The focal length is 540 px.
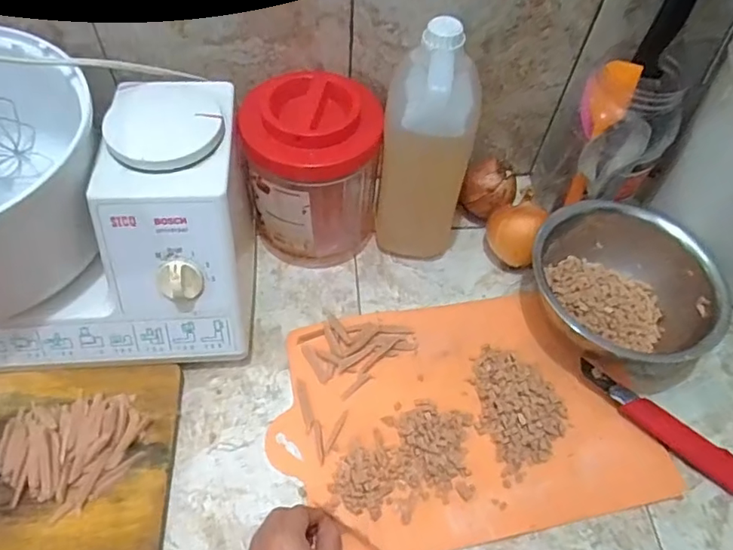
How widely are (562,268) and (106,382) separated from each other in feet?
1.647

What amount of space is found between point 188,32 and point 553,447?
1.774 feet

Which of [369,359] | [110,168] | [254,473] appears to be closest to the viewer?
[110,168]

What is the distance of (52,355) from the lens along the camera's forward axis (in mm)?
507

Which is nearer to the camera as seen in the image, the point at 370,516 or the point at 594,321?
the point at 370,516

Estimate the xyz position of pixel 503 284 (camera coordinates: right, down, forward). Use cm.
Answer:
(16.0, 1.2, 62.6)

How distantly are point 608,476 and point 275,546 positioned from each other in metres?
0.324

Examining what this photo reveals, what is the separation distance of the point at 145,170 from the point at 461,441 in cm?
37.8

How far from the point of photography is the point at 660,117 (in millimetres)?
549

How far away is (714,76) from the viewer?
1.786 ft

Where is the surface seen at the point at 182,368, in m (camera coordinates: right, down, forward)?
(-0.186, 0.094, 0.538)

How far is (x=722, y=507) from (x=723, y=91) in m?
0.391

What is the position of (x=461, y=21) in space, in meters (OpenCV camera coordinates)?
(0.094, -0.251, 0.529)

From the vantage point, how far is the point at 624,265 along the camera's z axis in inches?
25.20

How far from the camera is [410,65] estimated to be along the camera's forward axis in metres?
0.532

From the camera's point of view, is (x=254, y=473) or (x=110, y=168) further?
(x=254, y=473)

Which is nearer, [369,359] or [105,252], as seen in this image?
[105,252]

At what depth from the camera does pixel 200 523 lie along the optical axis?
0.470 meters

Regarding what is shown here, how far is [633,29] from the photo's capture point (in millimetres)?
547

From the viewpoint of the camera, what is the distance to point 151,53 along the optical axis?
1.756 feet

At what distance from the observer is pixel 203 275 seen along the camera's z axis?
480 mm

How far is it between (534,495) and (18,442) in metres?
0.464

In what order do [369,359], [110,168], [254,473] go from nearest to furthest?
[110,168] → [254,473] → [369,359]
